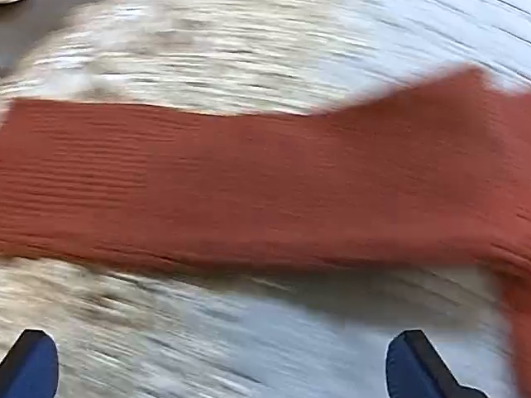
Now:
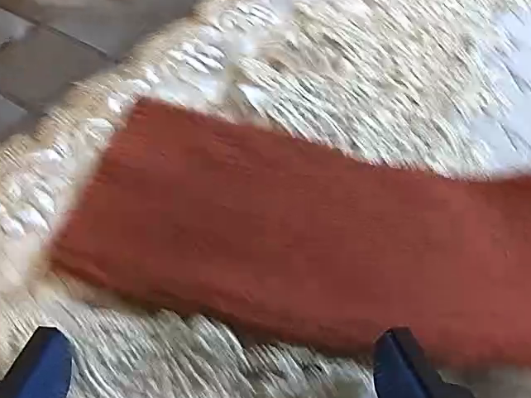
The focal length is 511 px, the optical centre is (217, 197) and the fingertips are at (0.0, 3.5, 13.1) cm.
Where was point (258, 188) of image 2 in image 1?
[108, 153]
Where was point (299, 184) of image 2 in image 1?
[142, 144]
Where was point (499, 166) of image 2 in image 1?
[350, 100]
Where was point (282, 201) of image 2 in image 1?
[126, 159]
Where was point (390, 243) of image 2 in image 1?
[225, 178]
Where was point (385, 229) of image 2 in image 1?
[221, 168]
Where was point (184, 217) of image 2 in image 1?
[46, 184]
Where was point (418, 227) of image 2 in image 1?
[256, 161]
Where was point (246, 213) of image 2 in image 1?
[97, 173]
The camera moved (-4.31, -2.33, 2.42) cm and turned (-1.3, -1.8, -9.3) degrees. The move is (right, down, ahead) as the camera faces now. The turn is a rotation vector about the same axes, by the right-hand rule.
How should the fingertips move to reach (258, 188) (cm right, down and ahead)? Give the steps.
Match in image 1: (108, 153)
Lens distortion: small
Without the rotation = (108, 153) rotated by (1.3, 1.8, 9.3) degrees = (134, 126)
Parallax in x = 134 - 258 = -124 px
Pixels from centre = 134 - 217 = -83 px
Depth = (focal length * move right - pixels from centre * move ahead) / parallax = (511 * (-4.31) - (-83) * 2.42) / (-124) = (-2202.41 - (-200.86)) / (-124) = -2001.55 / (-124) = 16.1 cm
Right of the camera = (x - centre x) * depth / focal length = (258 - 217) * 16.1 / 511 = 1.3 cm
Down from the camera = (y - centre y) * depth / focal length = (188 - 197) * 16.1 / 511 = -0.3 cm
Offset = (right, down, depth) - fingertips = (1.3, -0.3, 16.1) - (0.0, 3.5, 13.1) = (1.3, -3.8, 3.0) cm
Between the fingers? no
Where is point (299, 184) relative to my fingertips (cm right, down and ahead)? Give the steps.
Match in image 1: (142, 144)
Lens distortion: small
Without the rotation = (142, 144) rotated by (1.3, 1.8, 9.3) degrees = (169, 122)
Parallax in x = 169 - 299 = -130 px
Pixels from centre = 169 - 217 = -48 px
Depth = (focal length * move right - pixels from centre * move ahead) / parallax = (511 * (-4.31) - (-48) * 2.42) / (-130) = (-2202.41 - (-116.16)) / (-130) = -2086.25 / (-130) = 16.0 cm
Right of the camera = (x - centre x) * depth / focal length = (299 - 217) * 16.0 / 511 = 2.6 cm
Down from the camera = (y - centre y) * depth / focal length = (184 - 197) * 16.0 / 511 = -0.4 cm
Offset = (right, down, depth) - fingertips = (2.6, -0.4, 16.0) - (0.0, 3.5, 13.1) = (2.6, -3.9, 2.9) cm
Between the fingers? no
